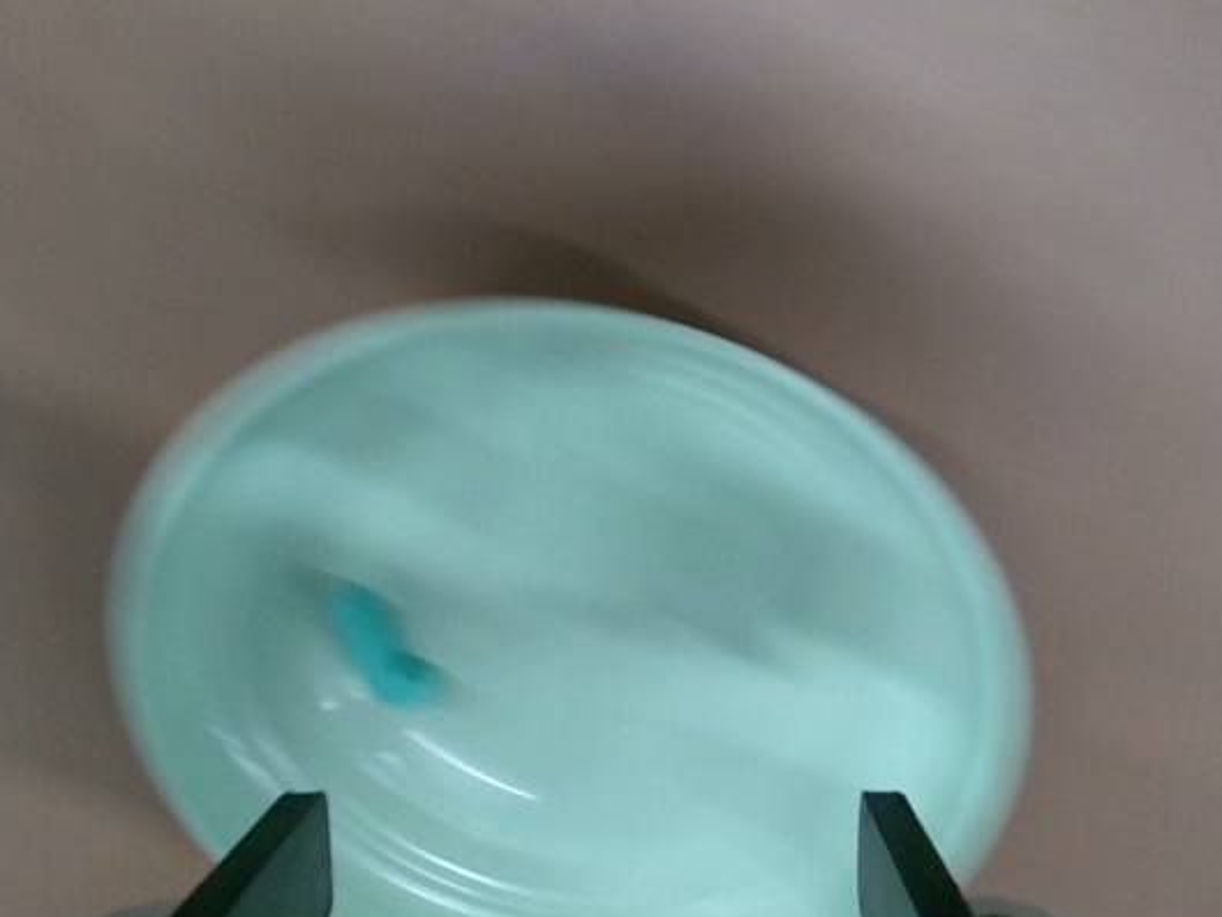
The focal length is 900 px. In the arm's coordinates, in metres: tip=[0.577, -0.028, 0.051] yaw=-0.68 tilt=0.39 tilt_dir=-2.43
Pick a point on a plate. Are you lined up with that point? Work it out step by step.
Plate: at (684, 610)
Going straight down, the gripper lands at: (625, 628)
Gap right in the image ≈ 0.015 m
Gap up in the image ≈ 0.006 m
Image right, in the arm's axes = (cos(yaw), sin(yaw)) = (cos(-0.68), sin(-0.68)) = (0.778, -0.629)
Image up, in the arm's axes = (-sin(yaw), cos(yaw)) = (0.629, 0.778)
Move = gap right × image right + gap up × image up = 0.015 × (0.778, -0.629) + 0.006 × (0.629, 0.778) = (0.015, -0.005) m
Target = tip + move = (0.577, -0.028) + (0.015, -0.005) = (0.592, -0.033) m
Length of the move = √(0.015² + (-0.005)²) = 0.016 m
Lined up (within 0.02 m)? 0.016 < 0.02, so yes
